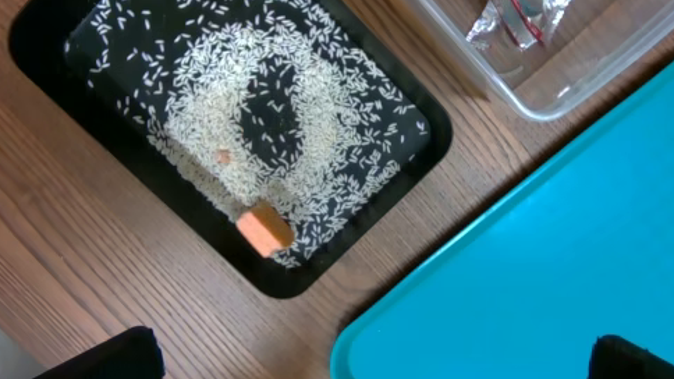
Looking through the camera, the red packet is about 32.0 cm away.
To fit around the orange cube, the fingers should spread 3.8 cm.
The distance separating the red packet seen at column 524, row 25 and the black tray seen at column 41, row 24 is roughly 33.8 cm.
